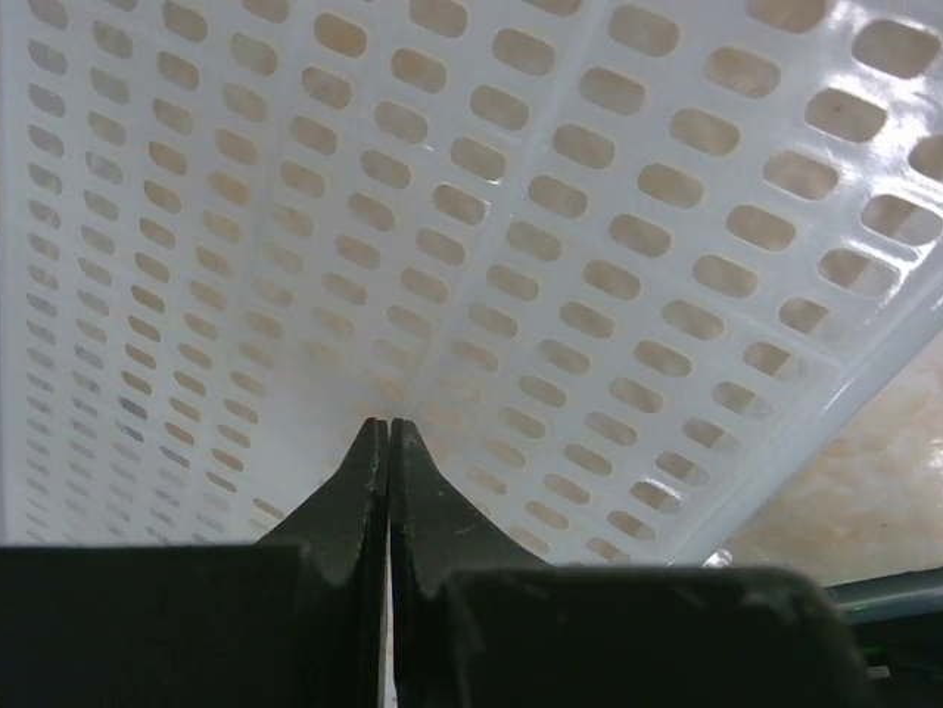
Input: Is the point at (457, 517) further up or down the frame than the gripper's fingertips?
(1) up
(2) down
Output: (2) down
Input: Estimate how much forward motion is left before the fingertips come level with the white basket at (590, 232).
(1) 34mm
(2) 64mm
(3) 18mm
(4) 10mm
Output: (1) 34mm
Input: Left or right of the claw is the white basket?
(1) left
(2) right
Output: (2) right
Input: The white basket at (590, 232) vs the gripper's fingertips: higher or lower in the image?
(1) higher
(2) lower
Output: (1) higher
